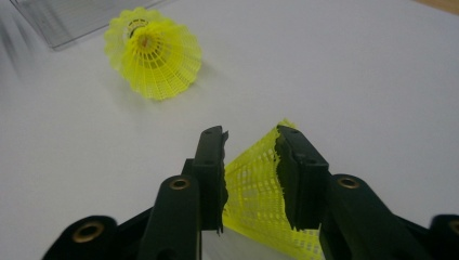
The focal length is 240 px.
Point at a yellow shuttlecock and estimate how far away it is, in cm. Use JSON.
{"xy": [152, 47], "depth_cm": 22.3}
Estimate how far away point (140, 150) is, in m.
0.182
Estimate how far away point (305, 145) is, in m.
0.087
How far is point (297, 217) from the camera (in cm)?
7.9
